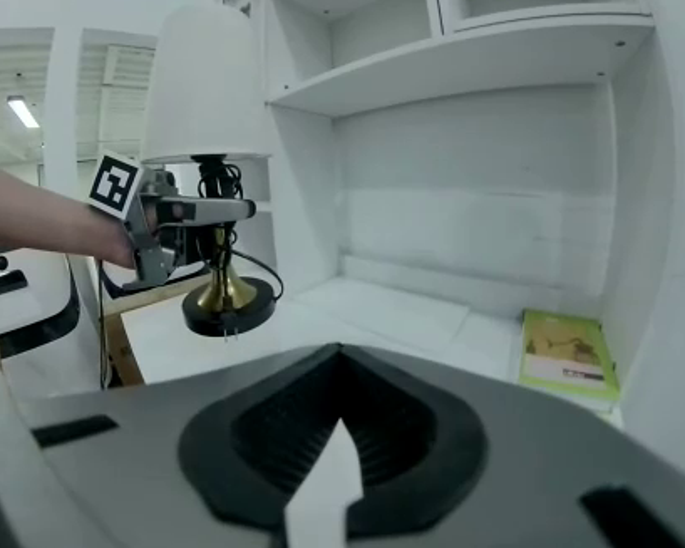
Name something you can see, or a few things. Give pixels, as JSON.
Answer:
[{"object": "shade", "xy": [208, 81]}]

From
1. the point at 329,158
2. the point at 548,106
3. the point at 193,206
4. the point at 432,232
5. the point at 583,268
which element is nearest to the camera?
the point at 193,206

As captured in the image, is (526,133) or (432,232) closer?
(526,133)

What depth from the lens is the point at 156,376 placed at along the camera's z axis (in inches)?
15.73

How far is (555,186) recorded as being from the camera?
1.284 feet

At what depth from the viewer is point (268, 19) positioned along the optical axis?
0.401 m

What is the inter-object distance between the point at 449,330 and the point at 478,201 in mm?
287

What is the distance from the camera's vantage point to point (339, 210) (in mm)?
747

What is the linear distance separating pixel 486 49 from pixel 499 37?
0.124 ft

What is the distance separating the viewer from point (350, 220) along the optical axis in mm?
746

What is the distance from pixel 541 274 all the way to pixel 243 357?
0.628m

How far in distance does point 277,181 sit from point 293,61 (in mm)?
321

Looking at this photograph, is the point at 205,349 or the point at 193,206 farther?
the point at 205,349

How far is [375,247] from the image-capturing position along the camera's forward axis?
71.6 centimetres

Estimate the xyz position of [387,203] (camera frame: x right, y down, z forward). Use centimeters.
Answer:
(12.1, -18.6, 64.8)

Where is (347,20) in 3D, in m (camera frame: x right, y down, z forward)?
(0.006, -0.710, 0.499)

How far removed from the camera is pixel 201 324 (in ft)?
0.956

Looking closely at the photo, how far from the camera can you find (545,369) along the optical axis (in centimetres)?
32.8
